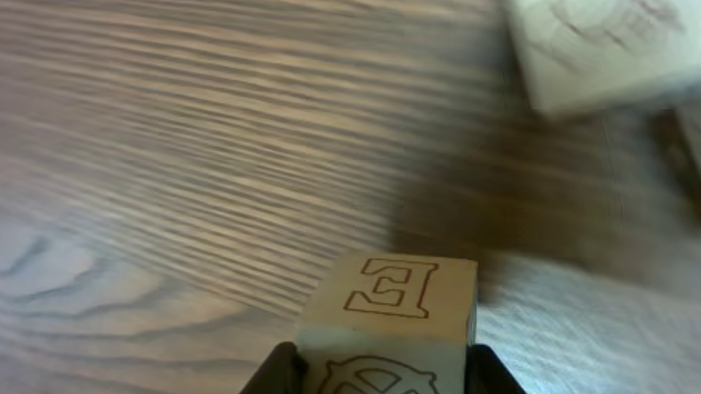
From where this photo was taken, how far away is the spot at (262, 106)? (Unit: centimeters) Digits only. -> 14.4
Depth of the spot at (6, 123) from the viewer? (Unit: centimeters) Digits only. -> 19.3
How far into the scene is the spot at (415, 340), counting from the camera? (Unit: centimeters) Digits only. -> 8.0
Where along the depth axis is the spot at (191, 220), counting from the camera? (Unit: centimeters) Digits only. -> 16.4
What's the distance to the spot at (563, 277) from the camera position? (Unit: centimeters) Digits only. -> 11.6
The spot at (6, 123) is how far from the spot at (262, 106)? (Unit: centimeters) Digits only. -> 11.1
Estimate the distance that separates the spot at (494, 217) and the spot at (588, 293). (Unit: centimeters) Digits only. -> 2.8
